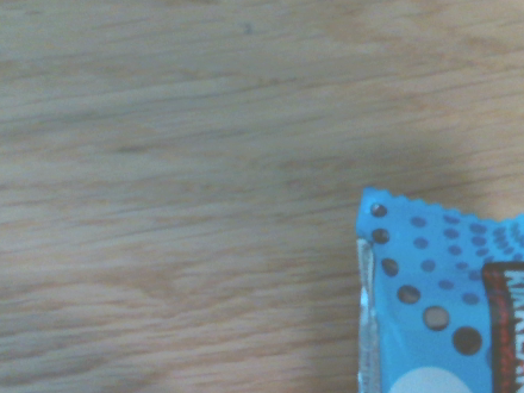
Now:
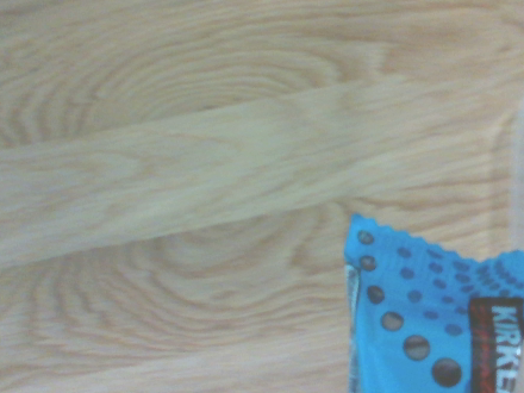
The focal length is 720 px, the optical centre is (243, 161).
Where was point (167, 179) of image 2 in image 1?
out of view
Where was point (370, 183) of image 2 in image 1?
out of view
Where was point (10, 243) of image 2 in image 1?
out of view
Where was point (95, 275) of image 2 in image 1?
out of view
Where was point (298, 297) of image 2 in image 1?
out of view
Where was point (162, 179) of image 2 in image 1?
out of view
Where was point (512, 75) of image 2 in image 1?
out of view
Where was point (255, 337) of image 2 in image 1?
out of view
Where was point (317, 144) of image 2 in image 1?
out of view
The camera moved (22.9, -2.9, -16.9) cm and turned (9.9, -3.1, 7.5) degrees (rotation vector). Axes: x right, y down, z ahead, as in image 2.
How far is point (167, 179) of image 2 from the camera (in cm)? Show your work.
Match in image 1: out of view, so can't triangulate
Depth ≈ 30.9 cm
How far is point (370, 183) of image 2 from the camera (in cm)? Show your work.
Match in image 1: out of view, so can't triangulate
Depth ≈ 30.6 cm
